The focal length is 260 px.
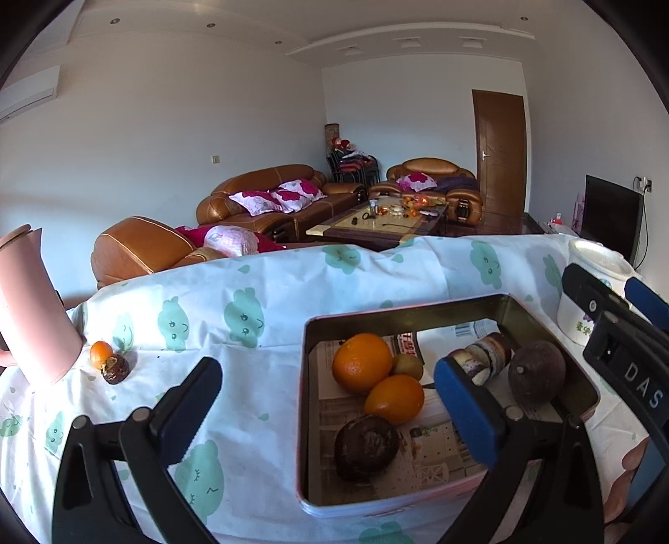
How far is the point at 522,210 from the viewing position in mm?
3196

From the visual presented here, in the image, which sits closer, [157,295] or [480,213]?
[157,295]

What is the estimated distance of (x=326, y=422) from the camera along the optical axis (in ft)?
0.548

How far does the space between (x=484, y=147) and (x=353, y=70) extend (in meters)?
2.572

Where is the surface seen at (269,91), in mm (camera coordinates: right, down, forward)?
(-795, -2693, 2729)

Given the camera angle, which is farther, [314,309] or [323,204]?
[323,204]

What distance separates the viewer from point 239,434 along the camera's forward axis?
16.0 cm

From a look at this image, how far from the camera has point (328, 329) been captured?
214 mm

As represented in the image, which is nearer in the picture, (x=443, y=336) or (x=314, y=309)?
(x=443, y=336)

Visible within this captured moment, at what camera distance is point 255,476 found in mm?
129

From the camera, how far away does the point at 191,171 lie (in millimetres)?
2163

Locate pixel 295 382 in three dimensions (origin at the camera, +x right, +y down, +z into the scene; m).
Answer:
(-0.026, 0.082, 0.206)

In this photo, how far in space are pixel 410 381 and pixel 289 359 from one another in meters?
0.120

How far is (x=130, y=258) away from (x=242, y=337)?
104.1 cm

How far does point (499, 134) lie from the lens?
2829mm

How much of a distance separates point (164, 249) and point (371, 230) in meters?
1.183

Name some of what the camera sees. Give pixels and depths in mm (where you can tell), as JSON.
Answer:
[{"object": "rectangular tin tray", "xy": [519, 308], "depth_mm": 187}, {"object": "dark purple root", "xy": [537, 377], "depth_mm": 122}, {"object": "small green-brown fruit", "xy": [408, 365], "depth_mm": 179}, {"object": "dark round fruit", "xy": [366, 448], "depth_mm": 122}, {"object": "pink jug", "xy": [29, 310]}, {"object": "brown fruit", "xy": [116, 368], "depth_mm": 199}]

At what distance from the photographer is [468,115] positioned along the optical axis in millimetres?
2908
